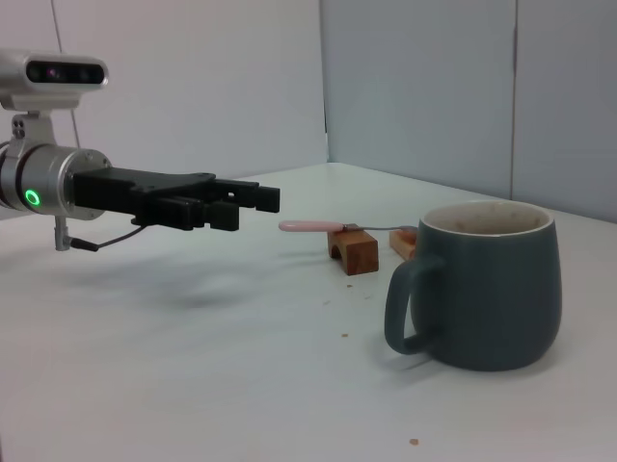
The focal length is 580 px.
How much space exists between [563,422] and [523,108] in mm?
464

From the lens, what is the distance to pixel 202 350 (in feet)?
1.335

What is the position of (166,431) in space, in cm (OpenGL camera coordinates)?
(-8.1, -10.9, -32.2)

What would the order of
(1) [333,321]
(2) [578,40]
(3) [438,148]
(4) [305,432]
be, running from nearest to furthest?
(4) [305,432] < (1) [333,321] < (2) [578,40] < (3) [438,148]

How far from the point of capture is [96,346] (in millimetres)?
424

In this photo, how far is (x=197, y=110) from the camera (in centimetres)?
90.8

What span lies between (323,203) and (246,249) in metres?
0.192

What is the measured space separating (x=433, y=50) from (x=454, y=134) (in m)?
0.115

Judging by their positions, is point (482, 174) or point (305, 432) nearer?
point (305, 432)

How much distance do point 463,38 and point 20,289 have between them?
1.890 feet

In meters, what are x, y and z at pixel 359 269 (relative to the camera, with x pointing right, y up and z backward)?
(0.040, -0.034, -0.523)

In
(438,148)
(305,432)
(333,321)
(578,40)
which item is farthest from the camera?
(438,148)

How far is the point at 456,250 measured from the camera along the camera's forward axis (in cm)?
34.0

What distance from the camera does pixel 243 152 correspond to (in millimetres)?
962

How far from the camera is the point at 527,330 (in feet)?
1.141

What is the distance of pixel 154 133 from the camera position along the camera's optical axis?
2.909 feet

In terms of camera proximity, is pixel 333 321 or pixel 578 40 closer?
pixel 333 321

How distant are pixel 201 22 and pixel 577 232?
605 mm

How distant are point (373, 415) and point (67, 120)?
0.680 meters

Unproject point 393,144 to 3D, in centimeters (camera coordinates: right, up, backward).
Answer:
(12.1, 13.4, -89.3)

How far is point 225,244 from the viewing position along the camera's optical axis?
24.85 inches

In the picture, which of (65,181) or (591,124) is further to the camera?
(591,124)

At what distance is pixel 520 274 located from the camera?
336 millimetres
